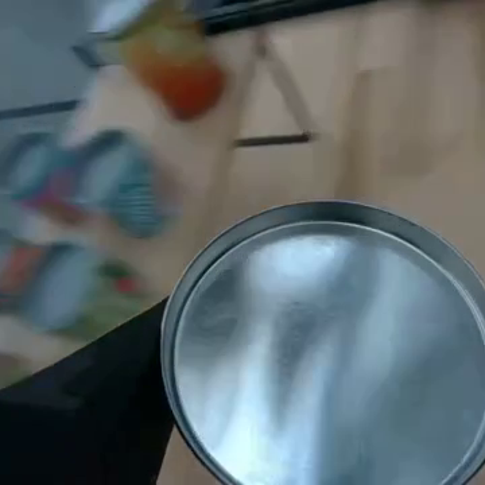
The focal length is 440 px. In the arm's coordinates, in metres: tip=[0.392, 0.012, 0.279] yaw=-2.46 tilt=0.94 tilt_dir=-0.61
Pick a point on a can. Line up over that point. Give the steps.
Can: at (337, 371)
Going straight down, the gripper lands at: (334, 323)
Gap right in the image ≈ 0.005 m
Gap up in the image ≈ -0.017 m
Image right, in the arm's axes = (cos(yaw), sin(yaw)) = (cos(-2.46), sin(-2.46)) = (-0.777, -0.630)
Image up, in the arm's axes = (-sin(yaw), cos(yaw)) = (0.630, -0.777)
Move = gap right * image right + gap up * image up = 0.005 * (-0.777, -0.630) + (-0.017) * (0.630, -0.777) = (-0.015, 0.010) m
New position = tip + move = (0.392, 0.012) + (-0.015, 0.010) = (0.377, 0.022) m
Length of the move = sqrt((-0.015)^2 + 0.010^2) = 0.018 m
Lined up to begin with (within 0.02 m)? 0.018 < 0.02, so yes
